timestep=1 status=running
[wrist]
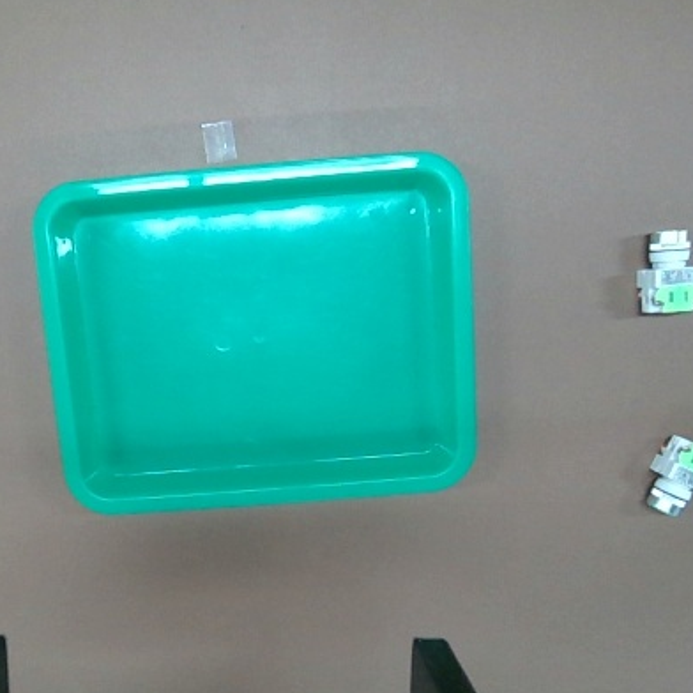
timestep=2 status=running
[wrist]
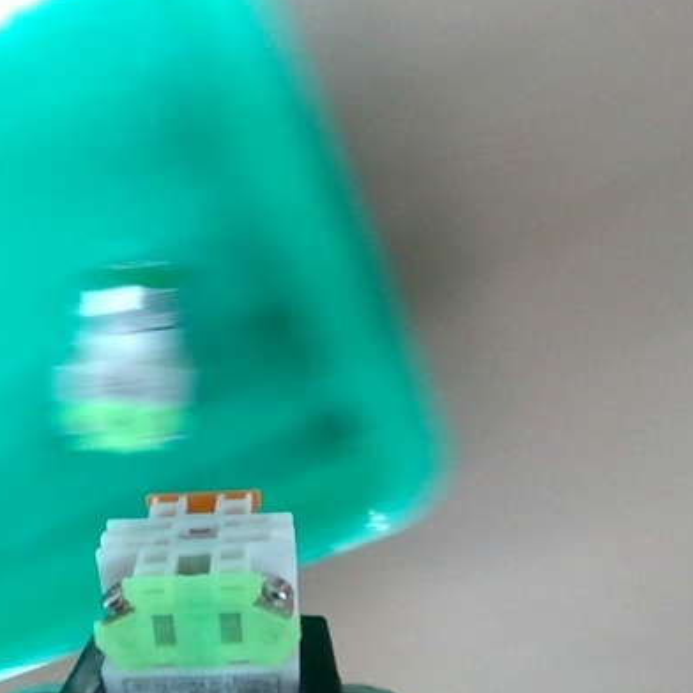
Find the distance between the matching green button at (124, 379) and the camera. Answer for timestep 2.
26.6 cm

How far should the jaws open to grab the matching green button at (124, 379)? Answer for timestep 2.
5.2 cm

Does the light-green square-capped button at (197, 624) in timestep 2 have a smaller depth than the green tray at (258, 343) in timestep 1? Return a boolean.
true

